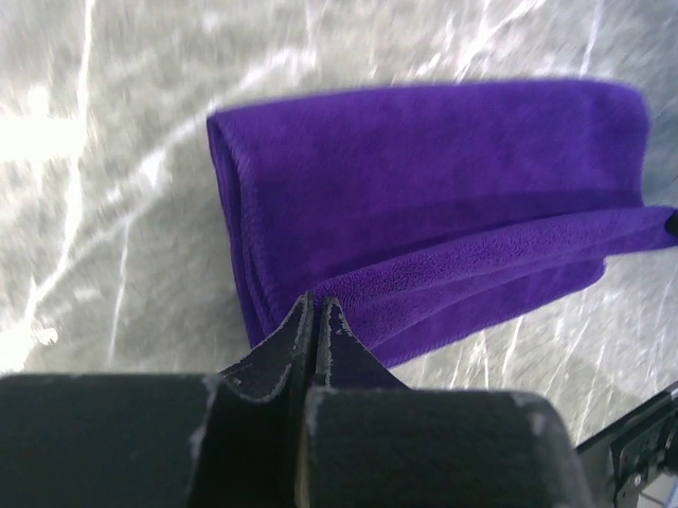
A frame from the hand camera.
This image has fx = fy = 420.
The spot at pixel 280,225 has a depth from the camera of 19.2 cm.
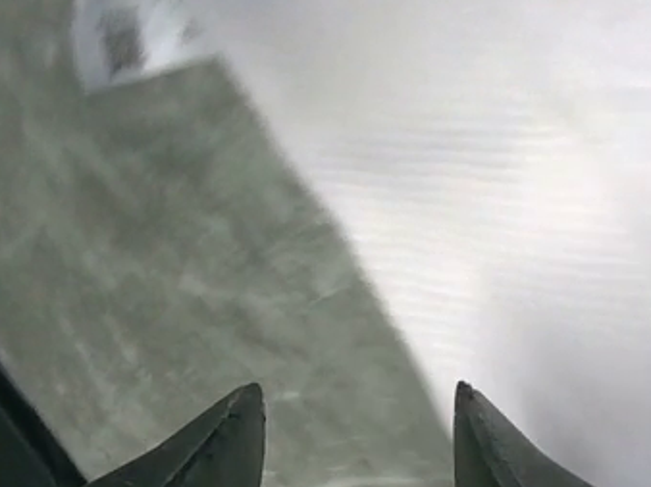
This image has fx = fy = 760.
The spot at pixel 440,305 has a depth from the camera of 24.1 cm.
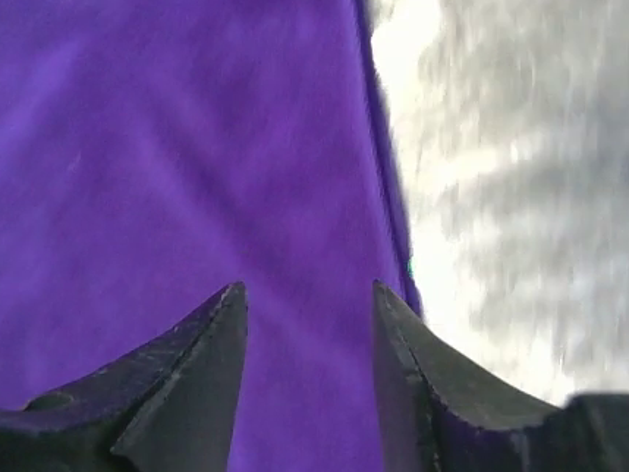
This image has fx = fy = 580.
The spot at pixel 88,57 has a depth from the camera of 24.6 cm.
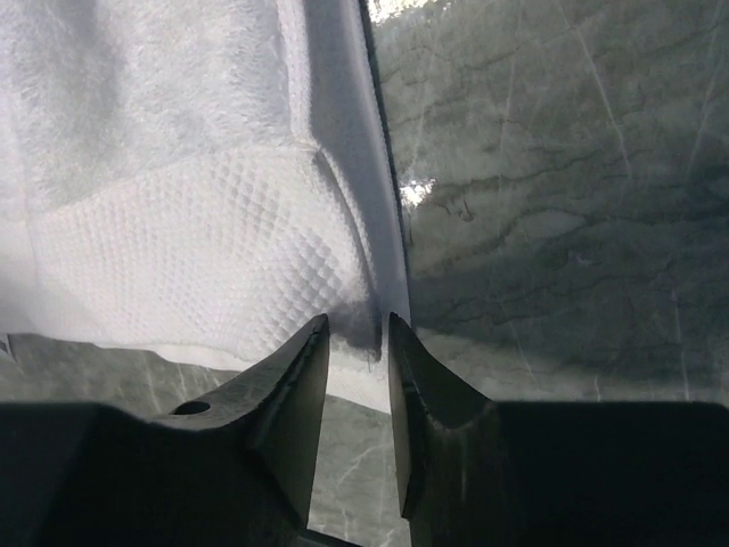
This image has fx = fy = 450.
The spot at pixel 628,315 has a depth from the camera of 12.0 cm.
